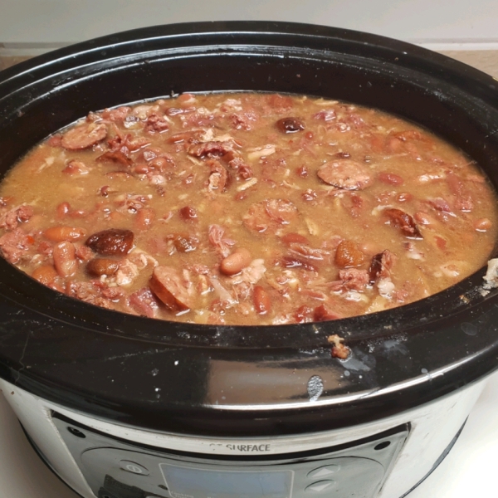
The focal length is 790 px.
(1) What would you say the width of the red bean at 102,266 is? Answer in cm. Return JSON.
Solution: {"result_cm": 0.9}
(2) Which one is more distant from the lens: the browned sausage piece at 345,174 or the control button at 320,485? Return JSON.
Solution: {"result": "browned sausage piece"}
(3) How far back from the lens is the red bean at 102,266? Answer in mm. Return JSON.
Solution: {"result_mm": 409}
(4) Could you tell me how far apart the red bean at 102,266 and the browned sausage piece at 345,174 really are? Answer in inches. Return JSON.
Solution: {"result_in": 6.3}
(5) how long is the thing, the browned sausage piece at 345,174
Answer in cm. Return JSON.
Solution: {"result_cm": 3.2}
